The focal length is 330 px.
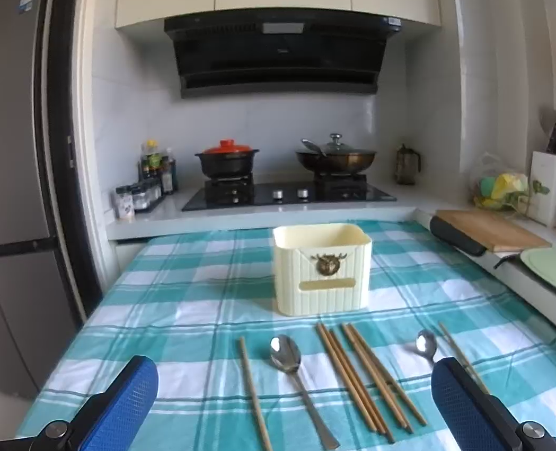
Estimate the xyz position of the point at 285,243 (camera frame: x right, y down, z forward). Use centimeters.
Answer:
(1.5, 3.5, 62.4)

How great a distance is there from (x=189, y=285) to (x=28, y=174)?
0.721 meters

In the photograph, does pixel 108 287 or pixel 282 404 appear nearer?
pixel 282 404

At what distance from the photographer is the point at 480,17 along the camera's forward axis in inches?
35.99

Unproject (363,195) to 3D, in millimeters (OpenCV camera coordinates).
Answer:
(317, -115, 1189)

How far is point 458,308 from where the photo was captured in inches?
20.77

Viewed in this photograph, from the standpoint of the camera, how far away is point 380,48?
4.027ft

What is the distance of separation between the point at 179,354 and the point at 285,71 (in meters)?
1.232

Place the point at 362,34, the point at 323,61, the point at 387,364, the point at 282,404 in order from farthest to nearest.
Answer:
the point at 323,61, the point at 362,34, the point at 387,364, the point at 282,404

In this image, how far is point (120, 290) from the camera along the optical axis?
65.6 cm

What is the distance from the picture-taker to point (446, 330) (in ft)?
1.514

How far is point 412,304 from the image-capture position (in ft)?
1.831

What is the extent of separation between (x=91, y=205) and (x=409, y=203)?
1.040 m

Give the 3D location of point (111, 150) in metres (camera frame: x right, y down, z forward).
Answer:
(-0.589, -0.282, 1.037)

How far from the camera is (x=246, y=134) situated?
149.1cm

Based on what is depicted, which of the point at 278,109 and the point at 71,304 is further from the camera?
the point at 278,109

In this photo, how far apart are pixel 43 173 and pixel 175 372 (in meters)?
0.838

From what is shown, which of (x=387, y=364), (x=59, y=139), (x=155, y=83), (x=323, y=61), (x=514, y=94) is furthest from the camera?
(x=155, y=83)

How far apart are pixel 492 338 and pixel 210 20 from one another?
4.088ft

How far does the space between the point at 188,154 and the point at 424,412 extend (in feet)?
4.697

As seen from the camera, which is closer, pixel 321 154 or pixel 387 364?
pixel 387 364

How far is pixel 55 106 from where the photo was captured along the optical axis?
2.564ft

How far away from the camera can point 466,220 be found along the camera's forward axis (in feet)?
2.621
